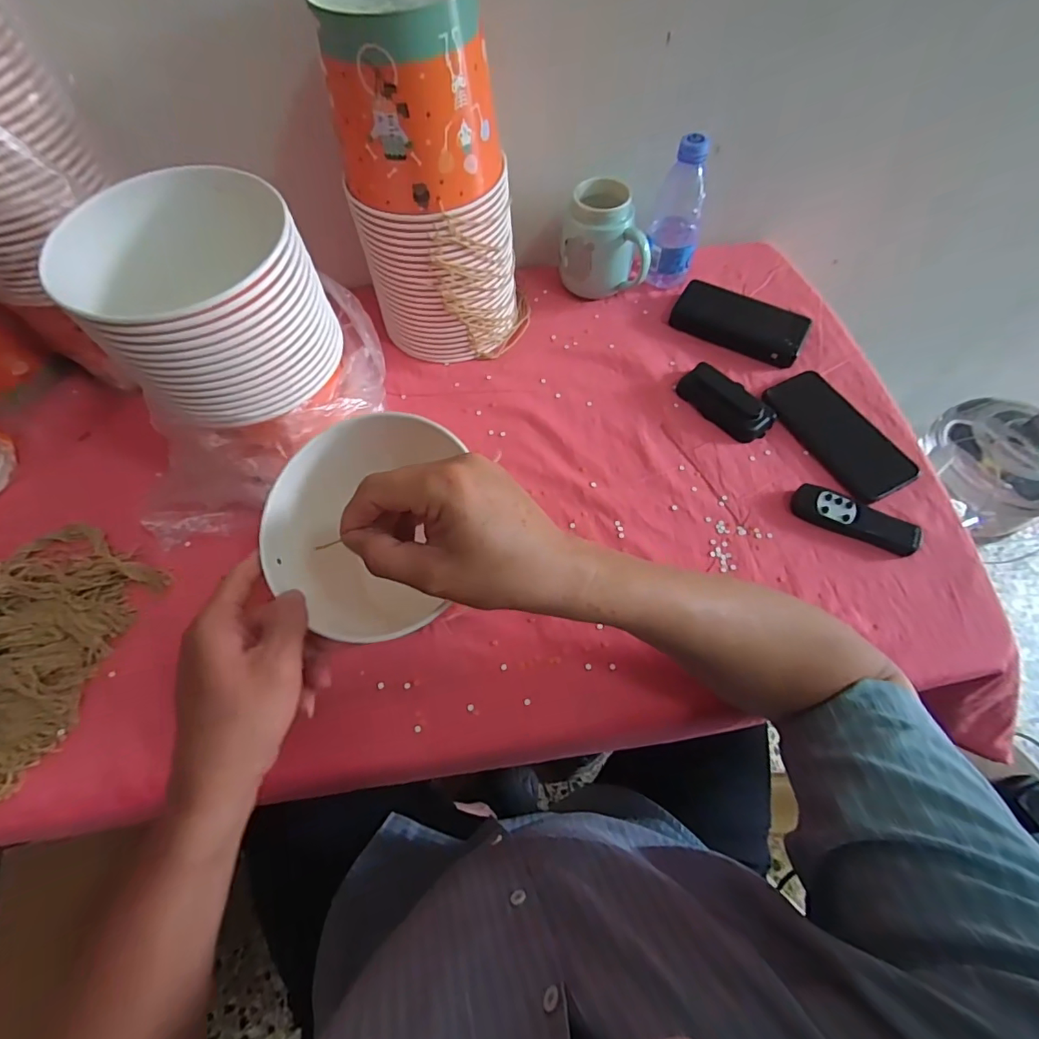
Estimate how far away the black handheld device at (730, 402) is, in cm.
55.8
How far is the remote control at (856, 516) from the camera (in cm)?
48.9
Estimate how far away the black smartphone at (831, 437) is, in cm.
54.1
